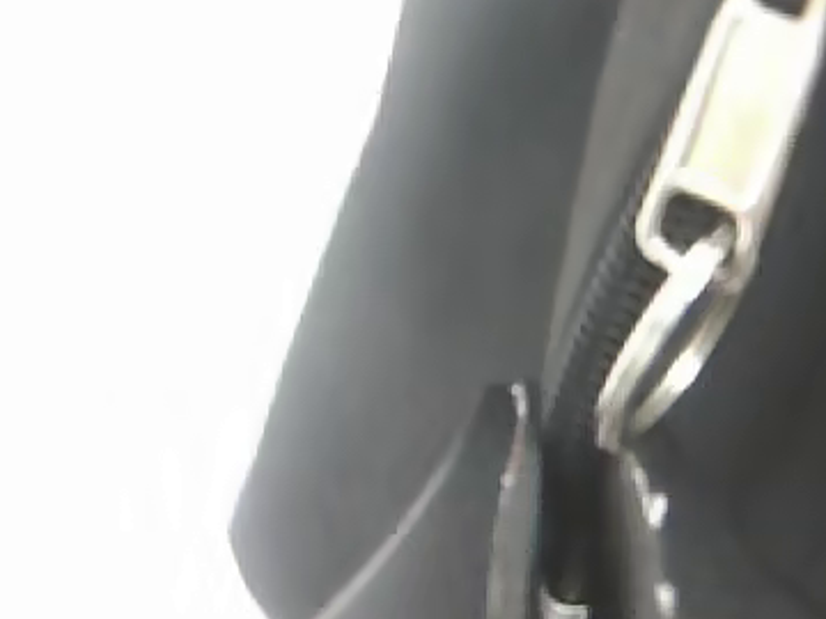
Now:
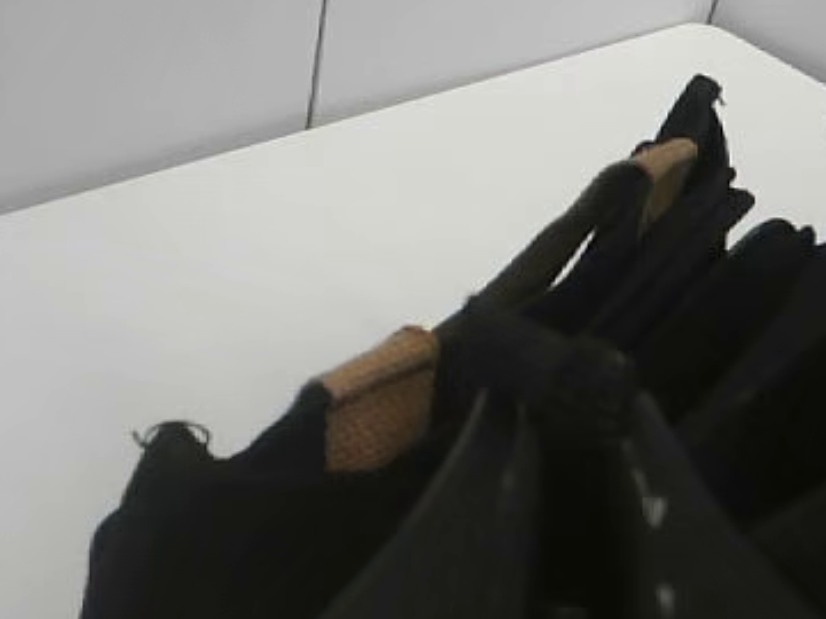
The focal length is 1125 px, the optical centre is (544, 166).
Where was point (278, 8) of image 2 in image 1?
out of view
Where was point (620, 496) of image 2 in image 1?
on the gripper
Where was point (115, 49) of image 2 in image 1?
out of view
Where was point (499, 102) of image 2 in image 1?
out of view
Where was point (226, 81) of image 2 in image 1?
out of view
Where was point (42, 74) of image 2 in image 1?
out of view
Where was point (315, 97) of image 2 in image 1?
out of view
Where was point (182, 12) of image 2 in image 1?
out of view
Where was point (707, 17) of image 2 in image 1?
out of view
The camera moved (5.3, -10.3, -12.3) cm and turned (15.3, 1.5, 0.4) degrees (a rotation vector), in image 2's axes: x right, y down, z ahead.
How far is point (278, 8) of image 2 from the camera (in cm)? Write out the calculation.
In image 1: out of view, so can't triangulate
Depth by eye ≈ 59.3 cm
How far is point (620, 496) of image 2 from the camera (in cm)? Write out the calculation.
In image 1: it moves with the camera, so can't triangulate
Depth by eye ≈ 9.4 cm
